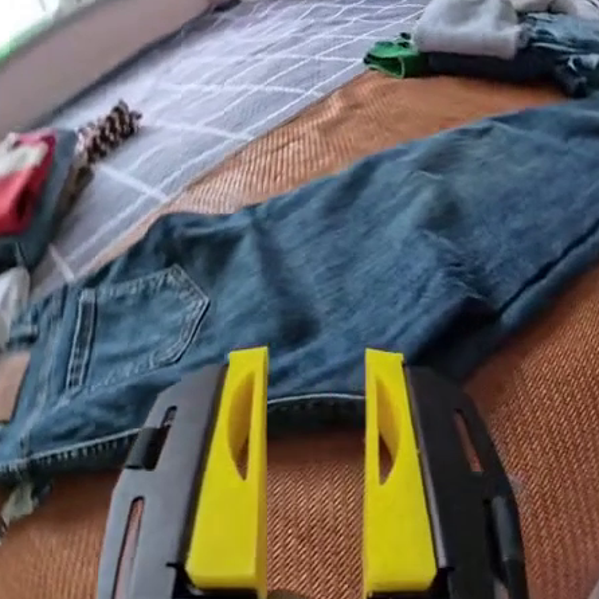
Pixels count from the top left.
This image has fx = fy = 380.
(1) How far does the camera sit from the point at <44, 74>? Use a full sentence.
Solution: The z-distance from the camera to the point at <44, 74> is 1.952 meters.
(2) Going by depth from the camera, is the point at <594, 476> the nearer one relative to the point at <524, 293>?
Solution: yes
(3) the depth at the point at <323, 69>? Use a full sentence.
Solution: From the lens, the point at <323, 69> is about 1.148 meters away.
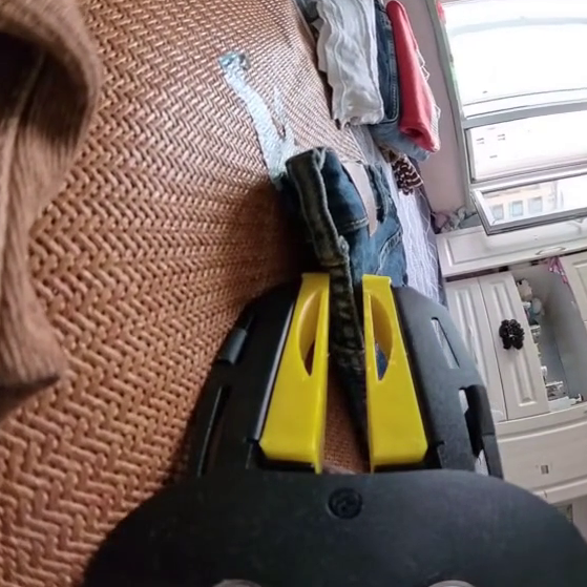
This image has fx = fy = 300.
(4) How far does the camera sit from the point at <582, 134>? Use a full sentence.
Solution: The z-distance from the camera to the point at <582, 134> is 2.032 meters.
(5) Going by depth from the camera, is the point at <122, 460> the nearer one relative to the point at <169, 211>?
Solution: yes
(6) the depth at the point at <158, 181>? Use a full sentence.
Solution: From the lens, the point at <158, 181> is about 0.122 meters away.
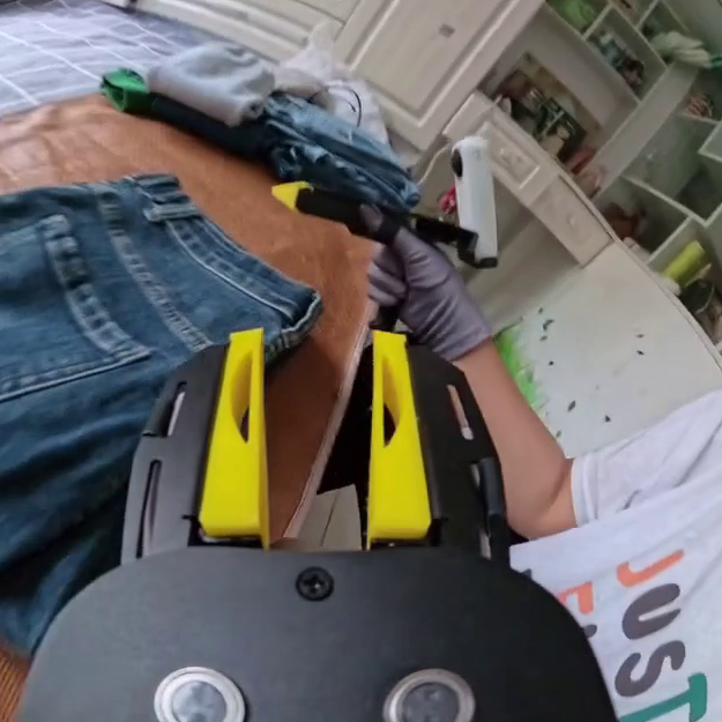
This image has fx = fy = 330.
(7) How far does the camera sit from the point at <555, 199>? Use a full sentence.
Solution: The z-distance from the camera to the point at <555, 199> is 1.476 meters.
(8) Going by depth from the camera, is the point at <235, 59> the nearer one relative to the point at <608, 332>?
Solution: yes
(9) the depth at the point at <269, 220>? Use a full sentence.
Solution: From the lens, the point at <269, 220> is about 0.586 meters away.
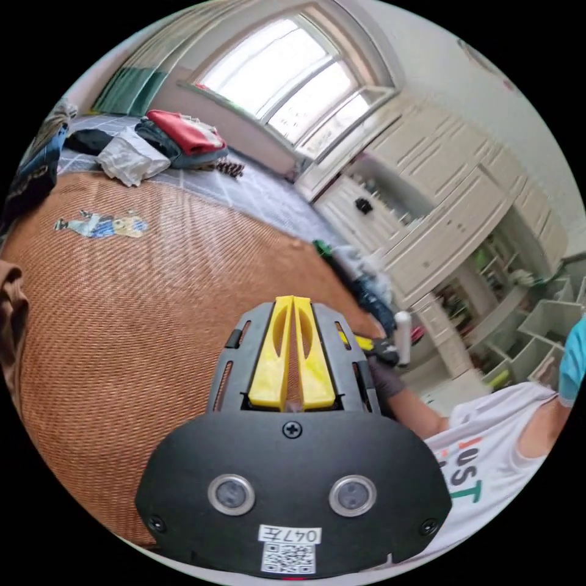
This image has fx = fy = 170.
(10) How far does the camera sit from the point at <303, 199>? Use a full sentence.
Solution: The z-distance from the camera to the point at <303, 199> is 2.541 meters.
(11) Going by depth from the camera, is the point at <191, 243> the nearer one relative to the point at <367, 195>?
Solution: yes
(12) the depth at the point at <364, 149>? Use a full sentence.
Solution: From the lens, the point at <364, 149> is about 1.950 meters away.
